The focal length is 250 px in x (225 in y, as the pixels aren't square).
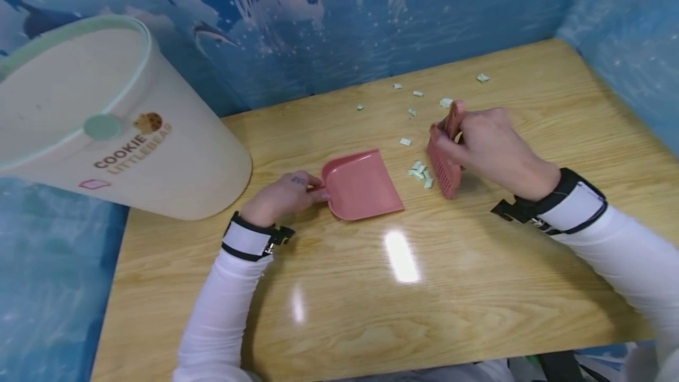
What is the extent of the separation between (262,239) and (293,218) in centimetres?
14.0

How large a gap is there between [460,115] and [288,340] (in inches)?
16.54

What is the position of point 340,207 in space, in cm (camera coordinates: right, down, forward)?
(0.0, 3.3, 45.7)

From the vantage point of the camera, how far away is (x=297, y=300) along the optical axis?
403 mm

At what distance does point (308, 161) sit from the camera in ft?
1.699

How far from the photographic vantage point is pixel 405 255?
0.401 meters

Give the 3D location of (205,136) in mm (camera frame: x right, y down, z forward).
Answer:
(-242, -107, 449)

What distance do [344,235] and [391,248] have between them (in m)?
0.083

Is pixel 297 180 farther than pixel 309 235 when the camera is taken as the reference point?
No

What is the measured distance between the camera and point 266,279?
0.432 m

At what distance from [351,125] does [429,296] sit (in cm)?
38.1

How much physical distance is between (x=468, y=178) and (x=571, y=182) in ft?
0.527

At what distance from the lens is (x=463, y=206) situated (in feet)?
1.376

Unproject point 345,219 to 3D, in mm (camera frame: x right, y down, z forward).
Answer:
(8, 56, 448)

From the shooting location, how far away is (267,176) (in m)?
0.523

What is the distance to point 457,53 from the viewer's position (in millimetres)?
545

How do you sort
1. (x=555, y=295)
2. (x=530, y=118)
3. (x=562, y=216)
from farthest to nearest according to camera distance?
(x=530, y=118), (x=555, y=295), (x=562, y=216)

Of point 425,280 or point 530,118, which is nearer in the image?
point 425,280

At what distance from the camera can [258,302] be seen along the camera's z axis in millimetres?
414

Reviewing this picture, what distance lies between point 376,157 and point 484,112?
22.8cm

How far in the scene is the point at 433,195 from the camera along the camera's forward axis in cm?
43.6

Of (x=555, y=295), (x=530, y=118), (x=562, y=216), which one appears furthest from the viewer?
(x=530, y=118)
